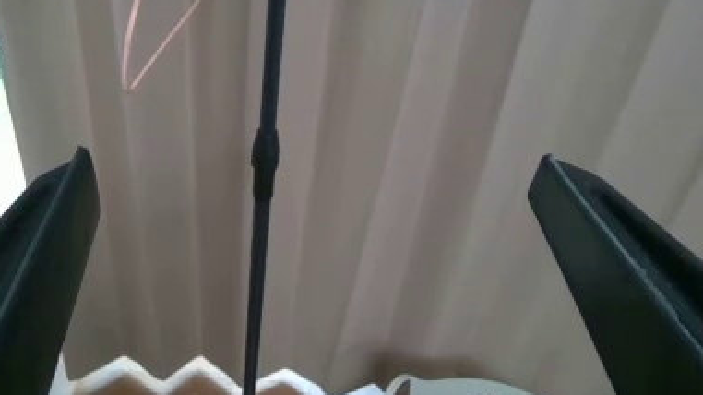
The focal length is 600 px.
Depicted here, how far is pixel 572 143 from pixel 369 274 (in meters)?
0.427

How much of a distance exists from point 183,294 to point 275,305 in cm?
19.6

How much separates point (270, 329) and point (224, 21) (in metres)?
0.697

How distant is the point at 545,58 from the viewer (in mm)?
926

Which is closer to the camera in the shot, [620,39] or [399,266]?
[620,39]

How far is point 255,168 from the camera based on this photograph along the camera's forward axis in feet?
2.362

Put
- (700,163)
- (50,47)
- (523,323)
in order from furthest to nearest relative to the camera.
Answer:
1. (523,323)
2. (700,163)
3. (50,47)

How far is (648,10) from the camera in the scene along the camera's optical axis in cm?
89.6

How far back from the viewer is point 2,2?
2.660 ft

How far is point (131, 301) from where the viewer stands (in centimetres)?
118.5

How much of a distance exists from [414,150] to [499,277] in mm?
349

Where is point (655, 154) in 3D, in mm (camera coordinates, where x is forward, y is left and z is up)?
(1054, -494, 70)

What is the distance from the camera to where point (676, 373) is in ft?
0.441

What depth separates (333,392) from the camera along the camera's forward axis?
4.561 feet

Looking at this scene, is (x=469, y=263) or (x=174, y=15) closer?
(x=174, y=15)

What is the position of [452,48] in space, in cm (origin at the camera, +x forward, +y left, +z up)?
(92.1, -14.8, 22.0)

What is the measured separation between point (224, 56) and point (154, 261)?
1.473ft

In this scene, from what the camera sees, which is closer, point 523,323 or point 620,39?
point 620,39

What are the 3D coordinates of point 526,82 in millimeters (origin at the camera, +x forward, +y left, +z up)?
(948, -260, 173)

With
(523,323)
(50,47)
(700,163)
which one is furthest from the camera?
(523,323)

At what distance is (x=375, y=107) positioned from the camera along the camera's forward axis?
97.0 centimetres

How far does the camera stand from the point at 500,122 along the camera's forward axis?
3.238ft

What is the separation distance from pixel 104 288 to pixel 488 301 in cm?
77.8
